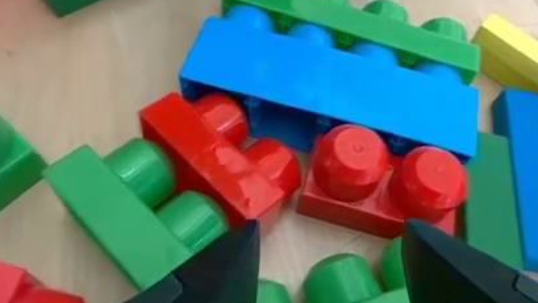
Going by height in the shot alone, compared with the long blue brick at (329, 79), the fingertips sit lower.
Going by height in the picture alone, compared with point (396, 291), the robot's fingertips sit higher.
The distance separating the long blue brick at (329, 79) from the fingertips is 9 centimeters.
